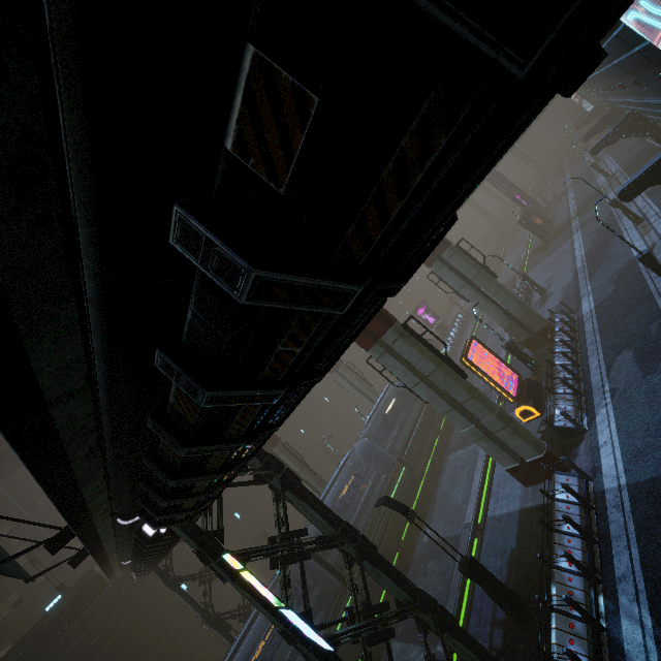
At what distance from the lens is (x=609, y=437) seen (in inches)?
504

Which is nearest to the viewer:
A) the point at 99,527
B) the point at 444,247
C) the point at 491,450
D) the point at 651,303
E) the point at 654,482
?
the point at 99,527

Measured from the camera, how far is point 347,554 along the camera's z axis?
10.4m

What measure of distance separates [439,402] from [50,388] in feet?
45.3

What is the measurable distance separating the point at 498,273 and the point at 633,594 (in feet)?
167

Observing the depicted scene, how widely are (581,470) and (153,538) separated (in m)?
14.6

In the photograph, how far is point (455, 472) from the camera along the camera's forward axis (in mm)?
22203

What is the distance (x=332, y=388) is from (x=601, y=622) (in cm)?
3852

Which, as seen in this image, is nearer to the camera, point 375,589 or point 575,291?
point 375,589

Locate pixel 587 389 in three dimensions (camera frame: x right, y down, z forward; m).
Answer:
(12.19, 2.82, 15.70)

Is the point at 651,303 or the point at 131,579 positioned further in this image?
the point at 131,579

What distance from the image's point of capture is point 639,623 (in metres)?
8.27

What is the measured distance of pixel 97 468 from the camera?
6.15m

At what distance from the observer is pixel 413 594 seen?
9664 millimetres

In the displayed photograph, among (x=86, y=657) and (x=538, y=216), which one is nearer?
(x=86, y=657)

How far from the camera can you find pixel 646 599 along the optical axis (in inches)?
334

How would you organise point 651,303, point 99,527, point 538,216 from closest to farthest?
point 99,527, point 651,303, point 538,216

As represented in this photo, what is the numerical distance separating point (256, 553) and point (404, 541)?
52.9ft

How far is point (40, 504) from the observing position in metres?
34.2

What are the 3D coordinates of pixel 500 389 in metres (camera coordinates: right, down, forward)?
(8.99, 3.14, 17.48)

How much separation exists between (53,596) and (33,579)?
1286 inches

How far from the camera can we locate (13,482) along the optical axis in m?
34.2

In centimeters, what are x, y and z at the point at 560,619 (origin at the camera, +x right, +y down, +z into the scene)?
(636, 799, 915)
